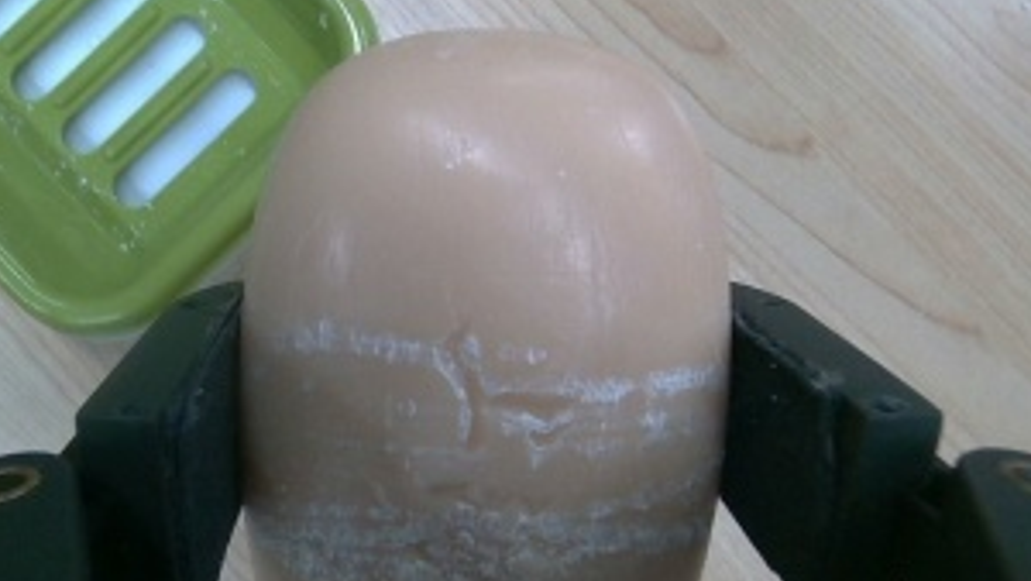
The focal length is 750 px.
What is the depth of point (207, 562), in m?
0.075
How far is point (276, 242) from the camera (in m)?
0.077
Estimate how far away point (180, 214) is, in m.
0.174
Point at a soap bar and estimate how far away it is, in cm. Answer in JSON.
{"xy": [486, 318], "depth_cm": 7.0}
